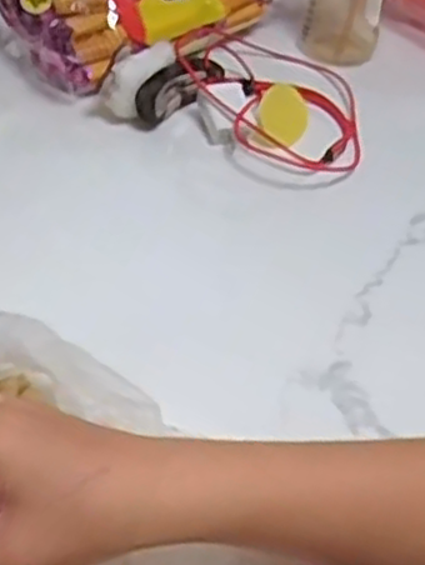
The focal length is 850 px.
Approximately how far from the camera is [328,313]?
72.0 cm

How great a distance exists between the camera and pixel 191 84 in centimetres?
71.4

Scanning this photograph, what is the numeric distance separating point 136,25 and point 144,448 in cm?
46.9

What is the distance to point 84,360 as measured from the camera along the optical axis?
1.501 feet

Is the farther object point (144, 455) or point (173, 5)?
point (173, 5)

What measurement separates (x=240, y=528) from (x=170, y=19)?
52.6cm

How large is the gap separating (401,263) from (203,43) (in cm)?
31.2

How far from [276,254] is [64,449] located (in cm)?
37.2

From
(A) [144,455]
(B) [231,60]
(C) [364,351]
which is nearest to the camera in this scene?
(A) [144,455]

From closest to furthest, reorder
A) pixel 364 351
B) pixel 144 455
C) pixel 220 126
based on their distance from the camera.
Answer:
pixel 144 455
pixel 364 351
pixel 220 126

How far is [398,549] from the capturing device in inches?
15.37

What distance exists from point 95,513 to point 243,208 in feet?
1.24

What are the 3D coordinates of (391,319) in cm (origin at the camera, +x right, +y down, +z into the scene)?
(12.1, 2.5, 56.9)

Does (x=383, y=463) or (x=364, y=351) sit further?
(x=364, y=351)

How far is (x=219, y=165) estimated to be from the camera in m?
0.69

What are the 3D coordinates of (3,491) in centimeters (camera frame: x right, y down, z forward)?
(-8.5, 8.4, 35.8)

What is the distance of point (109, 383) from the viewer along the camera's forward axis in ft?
1.50

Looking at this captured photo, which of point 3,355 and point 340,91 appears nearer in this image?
point 3,355

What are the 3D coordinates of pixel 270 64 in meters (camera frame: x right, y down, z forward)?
(0.056, -0.209, 0.797)

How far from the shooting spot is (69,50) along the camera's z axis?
27.93 inches

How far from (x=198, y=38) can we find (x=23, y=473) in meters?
0.53

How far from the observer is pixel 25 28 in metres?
0.73

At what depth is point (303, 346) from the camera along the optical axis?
2.418 feet
